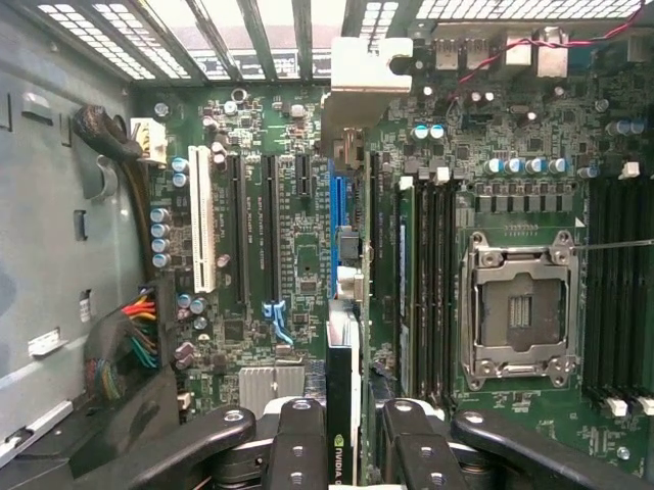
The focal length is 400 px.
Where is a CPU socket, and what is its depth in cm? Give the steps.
Location: (518, 290)
Opposite edges: (519, 247), (519, 376)
Size in the image = 376 - 247 = 129 px
Real size ≈ 8.3 cm
Depth = focal length · real size / size in the image = 400 · 8.3 / 129 = 25.7 cm
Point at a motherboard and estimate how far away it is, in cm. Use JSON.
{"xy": [503, 178], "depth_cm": 24.9}
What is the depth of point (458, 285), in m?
0.25
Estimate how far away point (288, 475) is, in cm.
7.5
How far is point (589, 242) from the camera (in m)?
0.25
